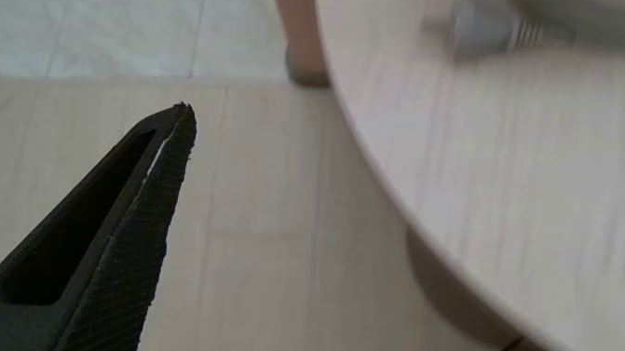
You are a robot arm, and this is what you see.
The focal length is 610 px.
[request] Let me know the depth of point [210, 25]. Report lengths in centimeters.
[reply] 132.0
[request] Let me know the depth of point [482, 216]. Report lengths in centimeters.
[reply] 33.0
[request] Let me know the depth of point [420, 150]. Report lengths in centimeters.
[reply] 34.8
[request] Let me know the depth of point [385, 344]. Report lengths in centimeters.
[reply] 105.7
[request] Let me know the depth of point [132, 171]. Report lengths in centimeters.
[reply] 11.4
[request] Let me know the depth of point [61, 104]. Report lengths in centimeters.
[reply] 129.7
